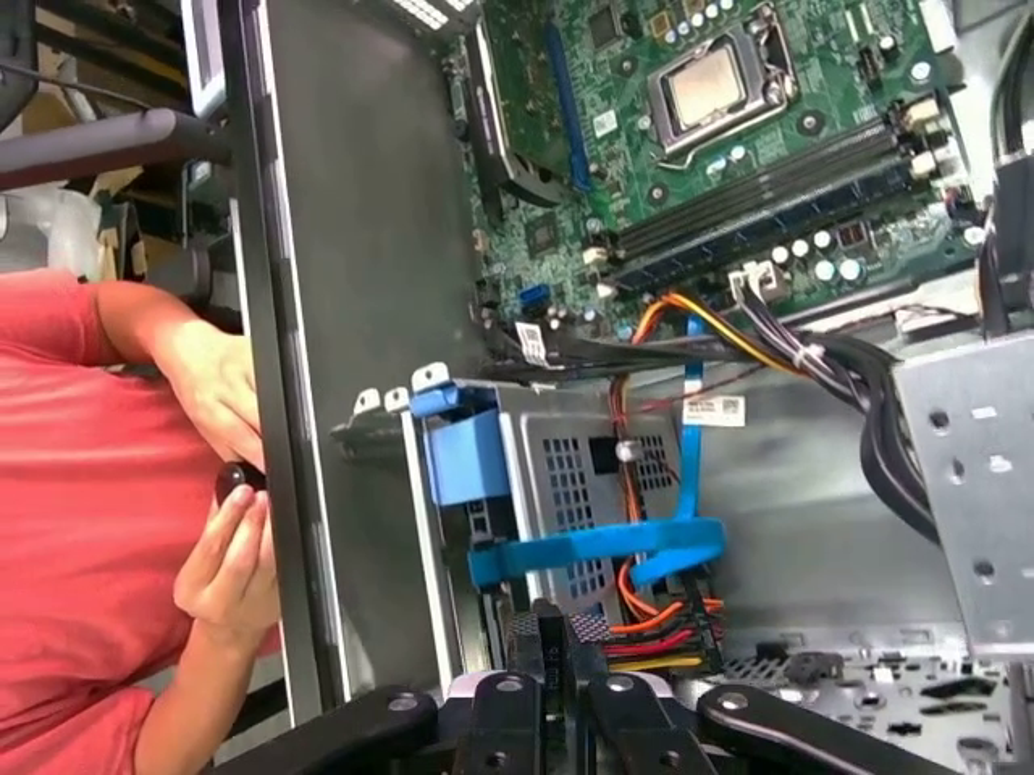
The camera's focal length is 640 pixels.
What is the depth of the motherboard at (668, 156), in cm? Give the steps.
Real size ≈ 24.9 cm
Edge pixels: (470, 179), (953, 123)
Size in pixels = √((953 - 470)² + (179 - 123)²) = 486 px
Distance = focal length · real size / size in pixels = 640 · 24.9 / 486 = 32.8 cm
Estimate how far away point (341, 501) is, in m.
0.27
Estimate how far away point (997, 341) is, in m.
0.12
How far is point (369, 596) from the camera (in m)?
0.27
